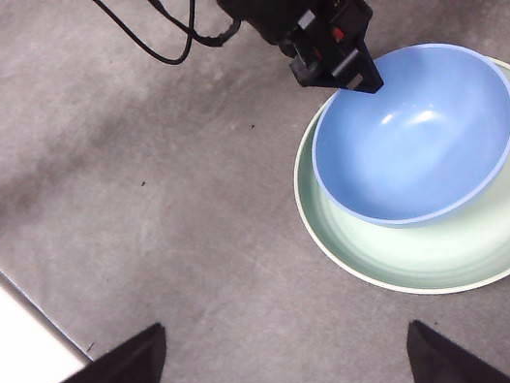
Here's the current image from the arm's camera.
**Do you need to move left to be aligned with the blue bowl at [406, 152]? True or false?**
false

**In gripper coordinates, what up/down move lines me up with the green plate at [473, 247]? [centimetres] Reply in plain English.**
The TCP, moving up or down in the end effector's frame to center on the green plate at [473, 247], needs to go 5.3 cm down.

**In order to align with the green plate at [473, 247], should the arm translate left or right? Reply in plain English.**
With the gripper as reference, the green plate sits to the right.

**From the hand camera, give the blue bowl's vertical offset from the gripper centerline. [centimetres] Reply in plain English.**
From the hand camera's perspective, the blue bowl is offset from the gripper centerline by 0.3 cm up.

